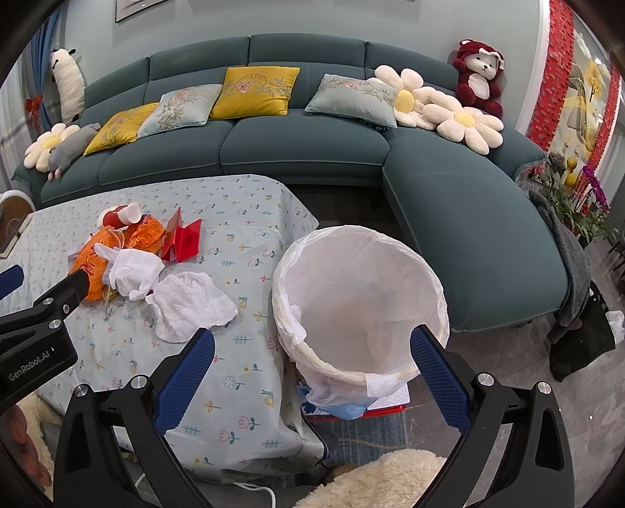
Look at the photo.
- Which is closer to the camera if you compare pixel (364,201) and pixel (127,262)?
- pixel (127,262)
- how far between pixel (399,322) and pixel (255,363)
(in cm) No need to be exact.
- around 28 centimeters
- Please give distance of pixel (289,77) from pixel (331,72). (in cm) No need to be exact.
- around 28 centimeters
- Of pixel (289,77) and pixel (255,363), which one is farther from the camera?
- pixel (289,77)
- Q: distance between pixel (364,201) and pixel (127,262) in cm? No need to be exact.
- around 115 centimeters
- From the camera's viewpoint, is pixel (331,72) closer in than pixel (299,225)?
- no
